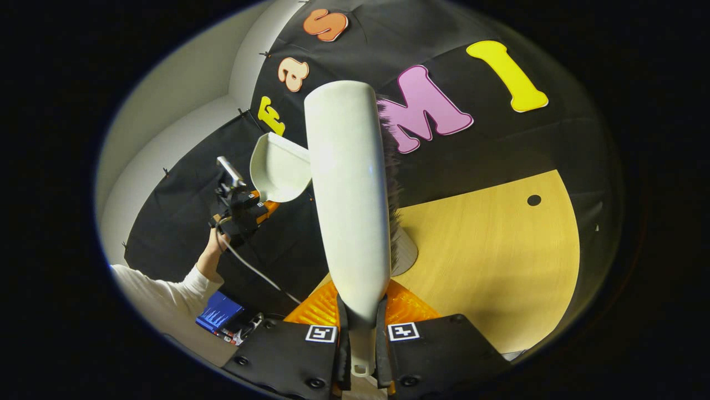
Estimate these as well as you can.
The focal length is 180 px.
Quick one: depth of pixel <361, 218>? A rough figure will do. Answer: 3 in
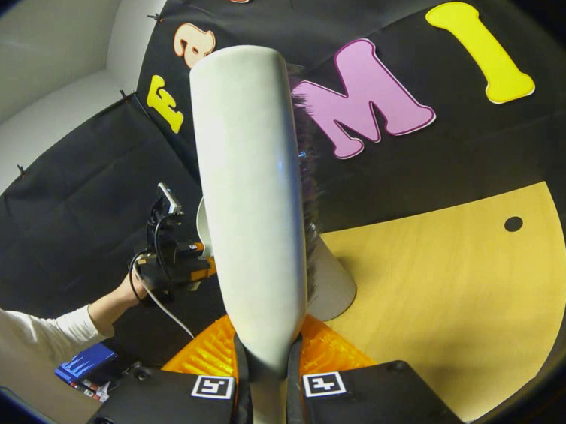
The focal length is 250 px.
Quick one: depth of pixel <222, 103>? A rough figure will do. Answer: 3 in
